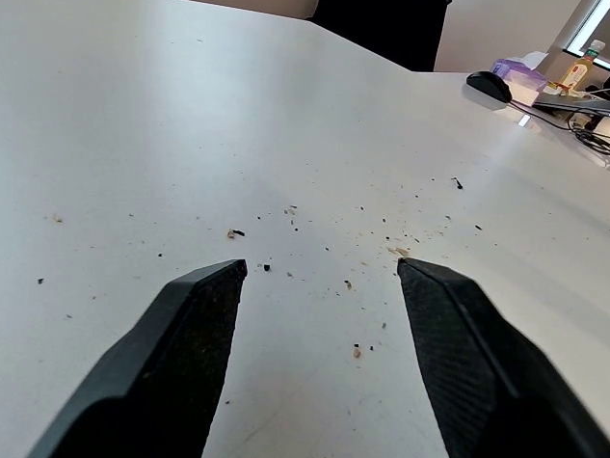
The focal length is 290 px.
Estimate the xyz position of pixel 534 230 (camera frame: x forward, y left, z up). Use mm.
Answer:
(203, -163, -1)

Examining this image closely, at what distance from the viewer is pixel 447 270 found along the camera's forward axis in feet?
0.261

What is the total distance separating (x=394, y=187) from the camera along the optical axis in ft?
0.652

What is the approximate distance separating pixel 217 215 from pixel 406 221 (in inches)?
4.19

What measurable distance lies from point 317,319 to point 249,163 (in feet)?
0.343

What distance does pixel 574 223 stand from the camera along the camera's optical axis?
0.754ft

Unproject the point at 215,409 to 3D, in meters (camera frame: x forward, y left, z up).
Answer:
(0.073, 0.023, -0.046)

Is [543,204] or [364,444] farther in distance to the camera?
[543,204]

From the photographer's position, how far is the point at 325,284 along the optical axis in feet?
0.396

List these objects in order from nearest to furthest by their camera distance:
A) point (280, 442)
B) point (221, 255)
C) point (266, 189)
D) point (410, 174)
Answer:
point (280, 442) < point (221, 255) < point (266, 189) < point (410, 174)

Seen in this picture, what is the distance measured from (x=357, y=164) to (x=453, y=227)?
77mm

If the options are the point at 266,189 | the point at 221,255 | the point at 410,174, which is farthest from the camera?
the point at 410,174

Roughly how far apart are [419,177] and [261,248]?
0.147 m

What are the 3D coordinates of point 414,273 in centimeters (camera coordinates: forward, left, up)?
(8.8, -3.4, -1.4)

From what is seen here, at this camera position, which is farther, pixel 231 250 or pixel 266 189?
pixel 266 189

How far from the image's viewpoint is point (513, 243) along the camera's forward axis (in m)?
0.182

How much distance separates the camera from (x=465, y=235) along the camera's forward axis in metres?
0.176

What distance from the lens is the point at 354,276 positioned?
12.8 centimetres

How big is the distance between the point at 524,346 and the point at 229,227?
4.40 inches

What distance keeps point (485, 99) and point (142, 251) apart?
0.648 metres

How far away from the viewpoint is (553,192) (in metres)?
0.272

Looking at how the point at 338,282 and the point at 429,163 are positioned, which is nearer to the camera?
the point at 338,282

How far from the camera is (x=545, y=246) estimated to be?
19.0cm
